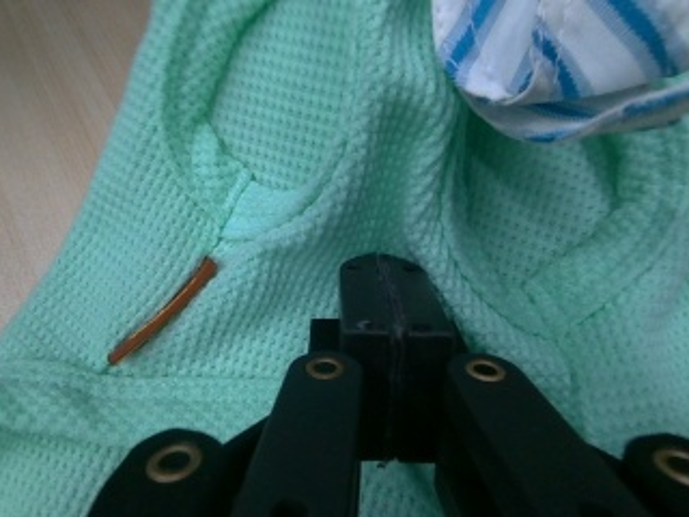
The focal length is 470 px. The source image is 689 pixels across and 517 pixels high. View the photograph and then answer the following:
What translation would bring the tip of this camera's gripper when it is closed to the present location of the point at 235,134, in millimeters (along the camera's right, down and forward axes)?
(-35, -41, 15)

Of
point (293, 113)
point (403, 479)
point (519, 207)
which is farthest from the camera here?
point (293, 113)

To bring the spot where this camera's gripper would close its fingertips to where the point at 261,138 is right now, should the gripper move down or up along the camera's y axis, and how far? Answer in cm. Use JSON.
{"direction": "up", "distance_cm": 3.7}

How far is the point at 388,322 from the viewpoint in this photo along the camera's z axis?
0.252ft

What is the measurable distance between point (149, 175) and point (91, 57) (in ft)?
0.218

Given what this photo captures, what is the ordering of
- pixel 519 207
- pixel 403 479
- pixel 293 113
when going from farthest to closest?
pixel 293 113
pixel 519 207
pixel 403 479

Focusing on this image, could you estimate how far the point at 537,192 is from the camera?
0.107 m

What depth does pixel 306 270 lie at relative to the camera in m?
0.101

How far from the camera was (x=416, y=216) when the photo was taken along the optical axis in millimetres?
98

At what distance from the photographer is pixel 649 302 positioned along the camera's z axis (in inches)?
3.65

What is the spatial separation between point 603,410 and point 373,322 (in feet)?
0.157

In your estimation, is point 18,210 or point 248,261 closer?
point 248,261

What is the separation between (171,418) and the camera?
0.289ft

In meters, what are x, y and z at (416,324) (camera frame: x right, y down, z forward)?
(0.012, 0.011, 0.076)

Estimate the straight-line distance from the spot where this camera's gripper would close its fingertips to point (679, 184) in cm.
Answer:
8.4

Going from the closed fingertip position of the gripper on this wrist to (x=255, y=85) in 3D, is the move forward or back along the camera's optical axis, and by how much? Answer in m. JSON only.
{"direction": "forward", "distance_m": 0.019}

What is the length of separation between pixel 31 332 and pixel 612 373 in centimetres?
12.1

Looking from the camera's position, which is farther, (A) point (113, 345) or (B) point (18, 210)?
(B) point (18, 210)

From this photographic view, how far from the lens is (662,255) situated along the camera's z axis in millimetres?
96

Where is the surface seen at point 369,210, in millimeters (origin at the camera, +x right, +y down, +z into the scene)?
(5, -10, 98)

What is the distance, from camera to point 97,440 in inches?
3.41

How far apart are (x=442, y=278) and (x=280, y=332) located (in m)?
0.035

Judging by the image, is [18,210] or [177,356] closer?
[177,356]

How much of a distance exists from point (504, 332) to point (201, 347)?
0.202ft

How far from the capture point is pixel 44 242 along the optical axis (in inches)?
5.12

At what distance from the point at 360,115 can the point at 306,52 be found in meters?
0.030

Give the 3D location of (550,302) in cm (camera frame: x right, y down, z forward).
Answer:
(4.2, 0.9, 9.7)
